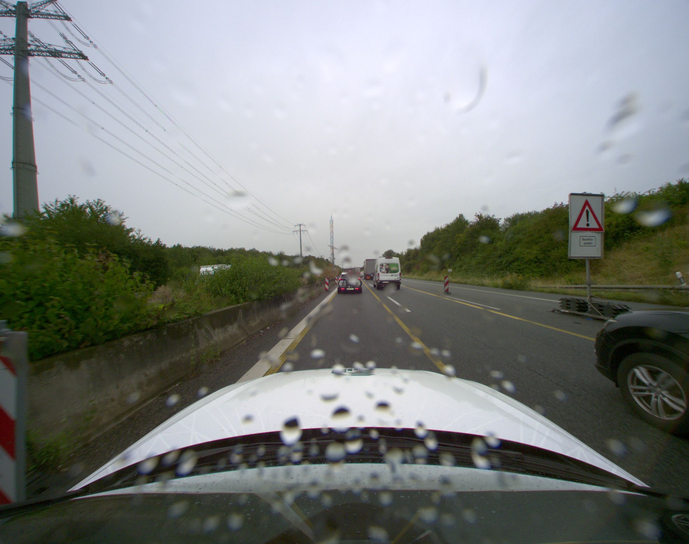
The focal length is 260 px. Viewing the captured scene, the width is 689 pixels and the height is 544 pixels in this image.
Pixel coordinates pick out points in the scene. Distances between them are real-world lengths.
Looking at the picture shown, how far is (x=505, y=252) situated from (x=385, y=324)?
27552mm

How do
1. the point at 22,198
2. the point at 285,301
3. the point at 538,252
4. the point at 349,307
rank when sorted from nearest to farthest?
the point at 285,301, the point at 349,307, the point at 538,252, the point at 22,198

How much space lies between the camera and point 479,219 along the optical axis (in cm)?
4020

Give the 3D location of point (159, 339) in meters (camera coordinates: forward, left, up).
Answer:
(3.52, 2.60, -0.93)

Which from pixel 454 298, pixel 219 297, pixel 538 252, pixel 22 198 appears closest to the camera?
pixel 219 297

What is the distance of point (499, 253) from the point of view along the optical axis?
102ft

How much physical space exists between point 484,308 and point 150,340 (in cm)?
1044

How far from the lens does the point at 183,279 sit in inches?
280

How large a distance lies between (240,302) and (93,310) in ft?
13.0

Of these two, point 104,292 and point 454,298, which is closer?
point 104,292

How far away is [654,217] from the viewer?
61.4 ft

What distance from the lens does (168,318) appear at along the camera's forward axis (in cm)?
364

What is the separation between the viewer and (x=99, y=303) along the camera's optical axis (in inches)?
112

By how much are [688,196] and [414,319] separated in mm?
26919

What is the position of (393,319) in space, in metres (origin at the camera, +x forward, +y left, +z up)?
(8.21, -1.40, -1.54)

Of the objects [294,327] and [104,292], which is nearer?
[104,292]

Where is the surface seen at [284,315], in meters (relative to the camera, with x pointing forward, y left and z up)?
(9.05, 2.28, -1.55)

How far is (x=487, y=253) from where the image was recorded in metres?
33.0

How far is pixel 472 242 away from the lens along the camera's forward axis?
39.6m

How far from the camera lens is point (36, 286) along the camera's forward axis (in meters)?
2.54

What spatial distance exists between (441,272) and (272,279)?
4896 cm

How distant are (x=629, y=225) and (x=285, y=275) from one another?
25963 mm

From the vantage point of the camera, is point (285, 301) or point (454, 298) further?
point (454, 298)
